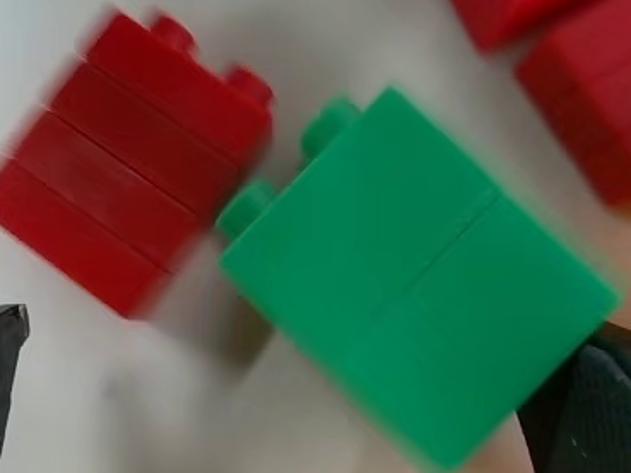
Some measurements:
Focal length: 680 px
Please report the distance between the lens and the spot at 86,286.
about 3.9 inches
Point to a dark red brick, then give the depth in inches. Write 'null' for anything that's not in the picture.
122,156, 4.0 inches
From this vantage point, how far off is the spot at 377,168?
about 3.3 inches
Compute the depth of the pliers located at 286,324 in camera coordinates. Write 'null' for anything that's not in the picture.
null
